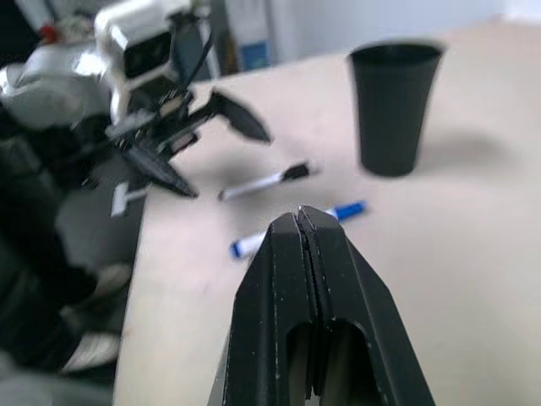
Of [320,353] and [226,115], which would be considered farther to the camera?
[226,115]

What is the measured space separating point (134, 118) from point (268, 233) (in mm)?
231

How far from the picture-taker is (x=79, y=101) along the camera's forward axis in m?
0.323

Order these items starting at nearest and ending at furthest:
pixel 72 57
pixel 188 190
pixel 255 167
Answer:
pixel 188 190, pixel 72 57, pixel 255 167

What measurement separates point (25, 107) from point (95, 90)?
75mm

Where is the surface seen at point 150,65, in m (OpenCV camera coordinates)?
(-0.091, -0.106, 0.258)

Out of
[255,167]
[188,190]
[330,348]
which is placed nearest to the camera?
[330,348]

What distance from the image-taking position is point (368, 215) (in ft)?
0.983

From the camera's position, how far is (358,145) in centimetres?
35.3

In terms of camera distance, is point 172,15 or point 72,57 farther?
point 72,57

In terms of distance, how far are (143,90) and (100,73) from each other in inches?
2.82

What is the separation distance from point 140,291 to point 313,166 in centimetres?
22.0

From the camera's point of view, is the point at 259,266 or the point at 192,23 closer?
the point at 259,266

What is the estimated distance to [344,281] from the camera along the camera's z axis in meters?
0.064

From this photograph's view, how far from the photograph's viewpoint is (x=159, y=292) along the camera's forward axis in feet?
0.910

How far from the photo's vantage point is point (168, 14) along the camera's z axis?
0.241m

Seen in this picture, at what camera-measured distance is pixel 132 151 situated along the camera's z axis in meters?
0.250

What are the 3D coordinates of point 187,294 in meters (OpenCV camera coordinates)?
(-0.064, 0.075, 0.269)

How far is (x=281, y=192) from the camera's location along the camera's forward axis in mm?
352

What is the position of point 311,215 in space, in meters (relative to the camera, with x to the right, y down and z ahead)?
(0.011, 0.003, 0.085)

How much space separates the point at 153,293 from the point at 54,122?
20.9cm

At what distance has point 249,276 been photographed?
69mm

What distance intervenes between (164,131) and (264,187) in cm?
12.0
